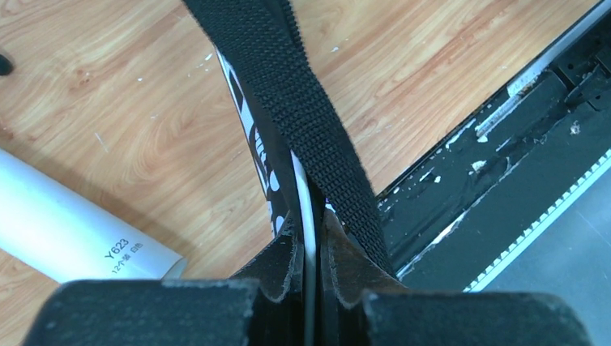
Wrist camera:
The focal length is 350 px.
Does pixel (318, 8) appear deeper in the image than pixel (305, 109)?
yes

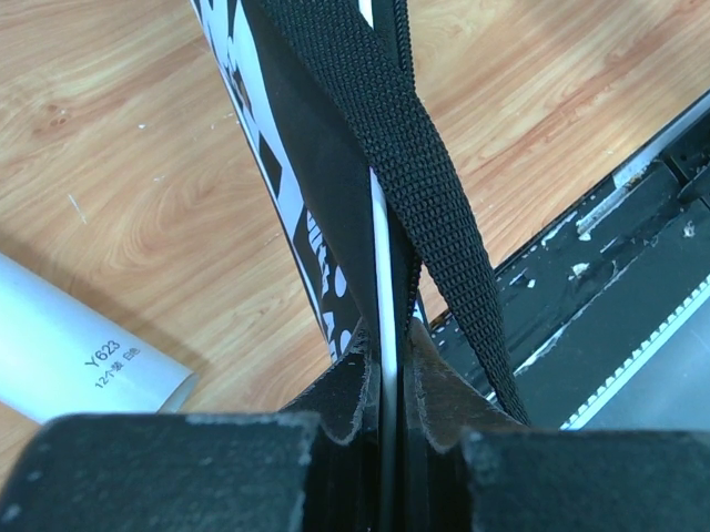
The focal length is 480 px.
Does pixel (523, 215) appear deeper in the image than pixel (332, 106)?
yes

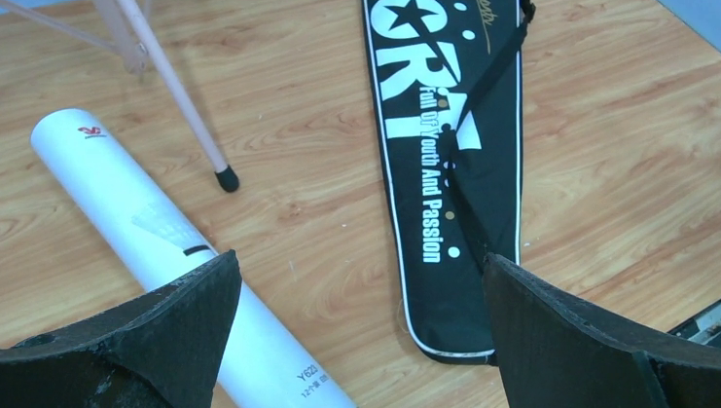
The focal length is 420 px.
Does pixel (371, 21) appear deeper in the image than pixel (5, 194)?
yes

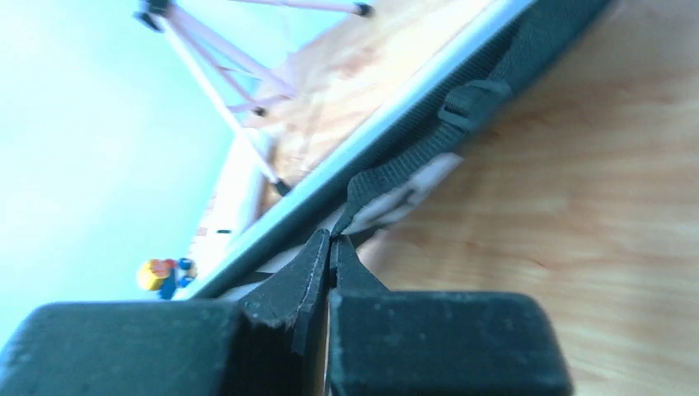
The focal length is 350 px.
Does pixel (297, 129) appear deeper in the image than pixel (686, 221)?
yes

